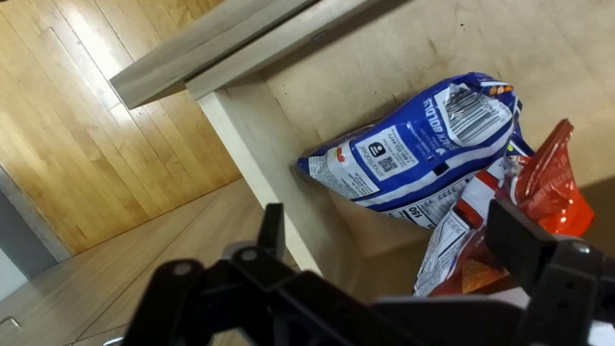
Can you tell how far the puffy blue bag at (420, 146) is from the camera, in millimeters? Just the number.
231
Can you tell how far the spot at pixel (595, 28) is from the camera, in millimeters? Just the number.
248
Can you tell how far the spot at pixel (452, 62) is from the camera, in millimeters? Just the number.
274
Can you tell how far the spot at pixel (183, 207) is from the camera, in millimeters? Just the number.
1151
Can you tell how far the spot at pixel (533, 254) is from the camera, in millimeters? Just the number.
126
